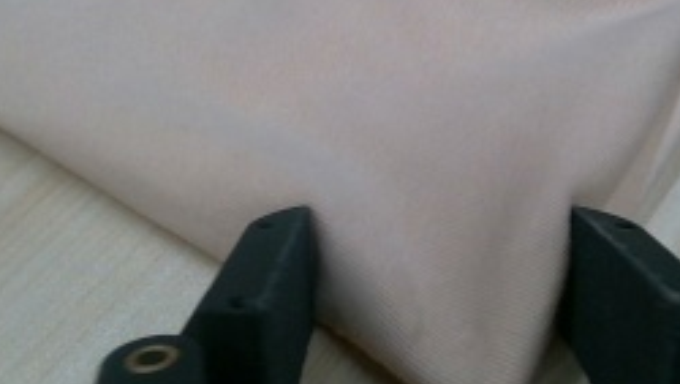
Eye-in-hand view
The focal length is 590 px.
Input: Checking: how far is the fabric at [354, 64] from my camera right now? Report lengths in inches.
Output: approximately 5.0 inches
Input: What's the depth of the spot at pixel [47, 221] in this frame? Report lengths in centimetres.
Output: approximately 12.7 centimetres
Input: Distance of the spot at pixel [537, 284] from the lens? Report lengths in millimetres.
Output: approximately 91 millimetres
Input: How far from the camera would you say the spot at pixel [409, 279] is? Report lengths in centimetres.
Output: approximately 9.2 centimetres
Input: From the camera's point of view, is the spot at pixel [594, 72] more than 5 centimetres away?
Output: yes
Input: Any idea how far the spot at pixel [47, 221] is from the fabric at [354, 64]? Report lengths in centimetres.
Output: approximately 7.2 centimetres
